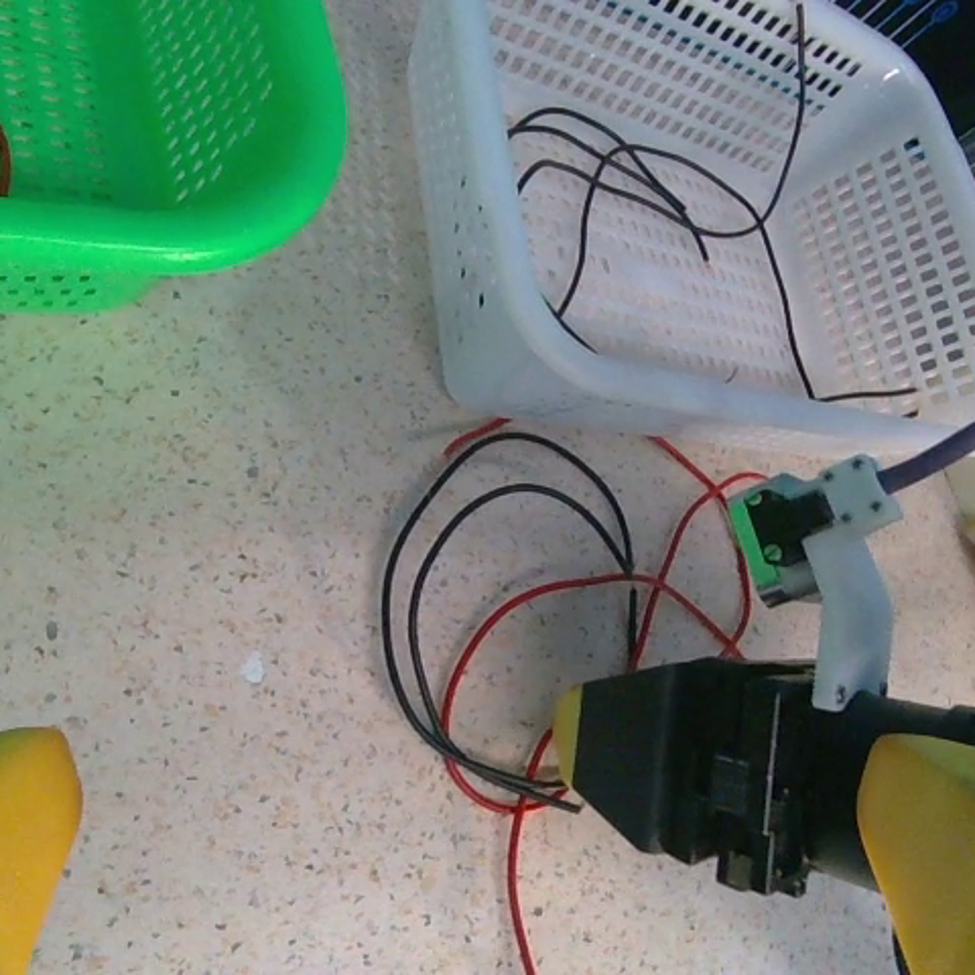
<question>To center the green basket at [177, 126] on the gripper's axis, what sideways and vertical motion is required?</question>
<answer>left: 10.6 cm, then up: 6.0 cm</answer>
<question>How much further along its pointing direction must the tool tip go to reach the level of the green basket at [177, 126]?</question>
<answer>24.4 cm</answer>
